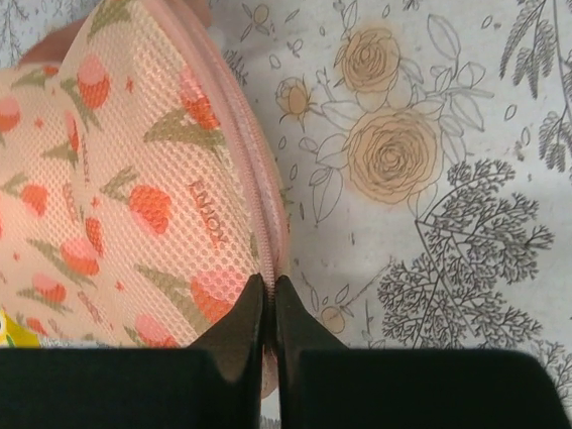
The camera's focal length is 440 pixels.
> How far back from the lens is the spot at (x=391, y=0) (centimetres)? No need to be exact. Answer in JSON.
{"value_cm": 18}
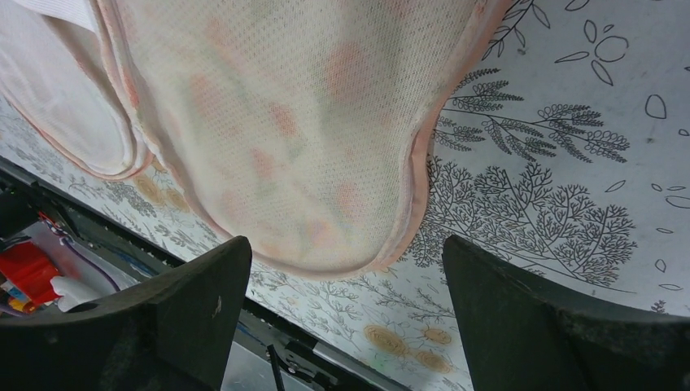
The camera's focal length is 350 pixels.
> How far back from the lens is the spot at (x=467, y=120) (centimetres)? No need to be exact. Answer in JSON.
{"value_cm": 14}
